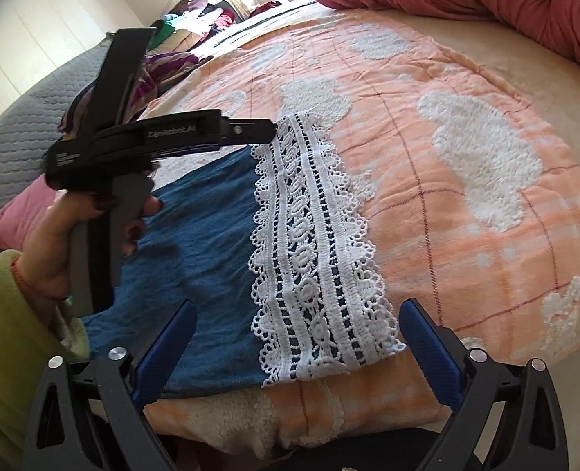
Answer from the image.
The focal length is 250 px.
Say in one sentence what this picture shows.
A hand holds a black gripper-like tool over a dark blue cloth with white lace trim, lying on an orange and white quilted blanket.
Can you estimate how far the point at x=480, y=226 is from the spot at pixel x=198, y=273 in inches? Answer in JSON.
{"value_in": 7.4}
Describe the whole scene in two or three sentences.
A dark blue cloth edged with white lace lies on a peach-orange blanket with white patches. On the left, a person's hand holds a black handheld device, and two black gripper fingers with blue-grey pads reach in from the bottom of the view. More fabrics, some red and some grey, are visible toward the top and left.
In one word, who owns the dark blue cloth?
Unknown; the photo can't show who owns it.
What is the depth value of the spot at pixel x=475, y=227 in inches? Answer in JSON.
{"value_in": 4.4}
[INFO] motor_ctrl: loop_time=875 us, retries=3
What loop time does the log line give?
The log line gives a loop time of 875 us.
